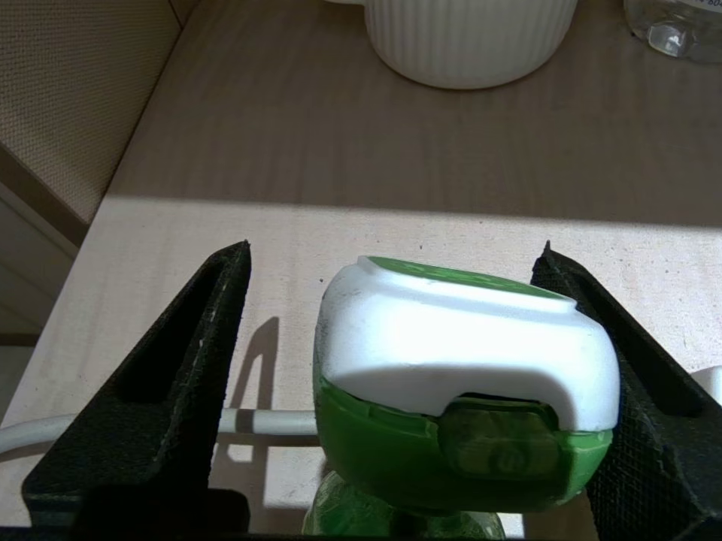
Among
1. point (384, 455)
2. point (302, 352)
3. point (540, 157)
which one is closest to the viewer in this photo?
point (384, 455)

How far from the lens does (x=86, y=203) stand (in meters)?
0.193

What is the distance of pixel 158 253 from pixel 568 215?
0.501 ft

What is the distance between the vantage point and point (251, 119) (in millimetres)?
214

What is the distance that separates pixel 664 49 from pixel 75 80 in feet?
0.790

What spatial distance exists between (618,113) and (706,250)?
67 mm

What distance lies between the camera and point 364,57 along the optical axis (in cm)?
22.7

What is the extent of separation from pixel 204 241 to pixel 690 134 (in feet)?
0.628

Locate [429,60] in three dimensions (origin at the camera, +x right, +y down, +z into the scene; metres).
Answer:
(0.028, -0.086, 0.201)

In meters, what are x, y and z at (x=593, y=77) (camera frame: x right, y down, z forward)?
(0.098, -0.082, 0.208)

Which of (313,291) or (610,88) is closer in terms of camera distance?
(313,291)

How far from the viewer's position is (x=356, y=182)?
0.191 meters

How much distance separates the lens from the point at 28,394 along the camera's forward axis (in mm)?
159

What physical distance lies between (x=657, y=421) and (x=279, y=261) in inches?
5.15

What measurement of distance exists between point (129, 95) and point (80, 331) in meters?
0.110

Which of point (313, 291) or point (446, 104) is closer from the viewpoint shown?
point (313, 291)

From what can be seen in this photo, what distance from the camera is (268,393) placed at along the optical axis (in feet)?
0.506

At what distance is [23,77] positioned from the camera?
162 mm

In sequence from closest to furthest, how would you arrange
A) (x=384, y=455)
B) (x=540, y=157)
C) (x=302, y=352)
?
(x=384, y=455)
(x=302, y=352)
(x=540, y=157)

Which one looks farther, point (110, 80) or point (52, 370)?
point (110, 80)

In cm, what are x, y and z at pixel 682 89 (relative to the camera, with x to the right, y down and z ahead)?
(13.1, -7.4, 20.1)

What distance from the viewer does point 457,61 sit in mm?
198

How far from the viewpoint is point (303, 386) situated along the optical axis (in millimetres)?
155
